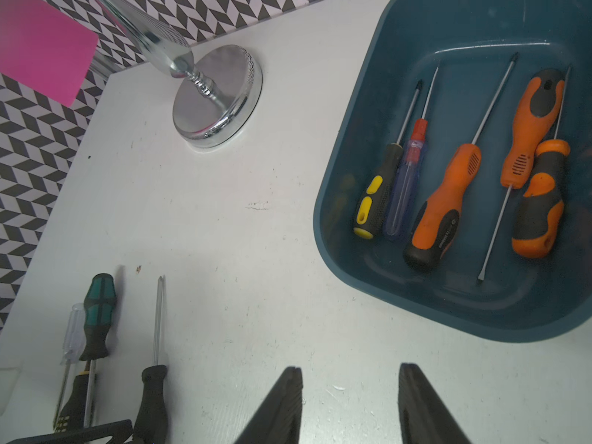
Query: Compare the depth of point column 98, row 115 and point column 154, row 420. Which is farther?
[1] point column 98, row 115
[2] point column 154, row 420
Result: 1
Query: Compare the depth of point column 511, row 361 and point column 392, row 53. Which is farther?
[1] point column 511, row 361
[2] point column 392, row 53
Result: 2
Query: Compare the depth of point column 364, row 150 and point column 527, row 206. Which is farther?
[1] point column 527, row 206
[2] point column 364, row 150
Result: 2
Query: I need the actual distance from point column 98, row 115 to point column 392, row 53, not the on-screen one.
[1] 0.28 m
[2] 0.61 m
Result: 2
Query: Work out how far point column 248, row 377 is from the camera's viewpoint.
[1] 0.12 m
[2] 0.23 m
Result: 2
